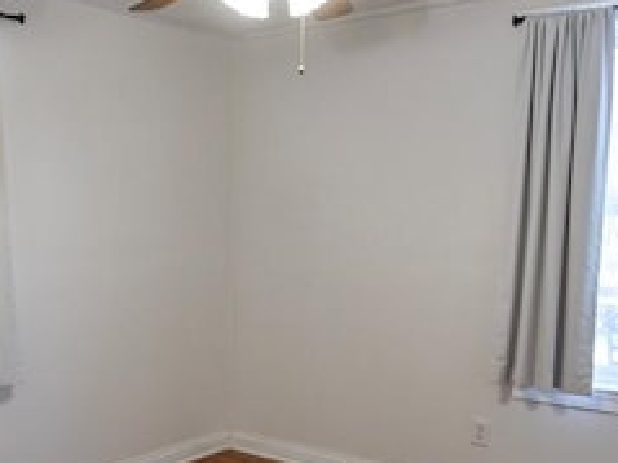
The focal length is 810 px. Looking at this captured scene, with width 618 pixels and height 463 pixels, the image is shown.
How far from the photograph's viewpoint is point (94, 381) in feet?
12.9

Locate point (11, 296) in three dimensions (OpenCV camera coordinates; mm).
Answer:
(-1313, 285, 3435)

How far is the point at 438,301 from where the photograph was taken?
4.01m

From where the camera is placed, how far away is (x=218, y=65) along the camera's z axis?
4.67m

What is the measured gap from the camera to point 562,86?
3.61 metres

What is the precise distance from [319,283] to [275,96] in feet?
3.43

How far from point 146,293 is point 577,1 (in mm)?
2393

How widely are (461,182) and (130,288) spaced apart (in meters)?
1.71

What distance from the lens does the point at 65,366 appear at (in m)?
3.77

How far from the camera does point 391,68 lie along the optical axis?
4.15 m

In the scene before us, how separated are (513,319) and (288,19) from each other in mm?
1933

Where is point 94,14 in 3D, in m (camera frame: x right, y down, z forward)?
(-1.03, -1.02, 3.93)

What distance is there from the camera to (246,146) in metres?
4.66

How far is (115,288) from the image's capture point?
4027 mm

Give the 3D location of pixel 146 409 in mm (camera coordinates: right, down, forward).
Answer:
(-883, 963, 4204)

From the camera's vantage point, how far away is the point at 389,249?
4.17 meters

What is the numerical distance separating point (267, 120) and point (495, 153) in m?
1.31

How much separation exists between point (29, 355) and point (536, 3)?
2722mm
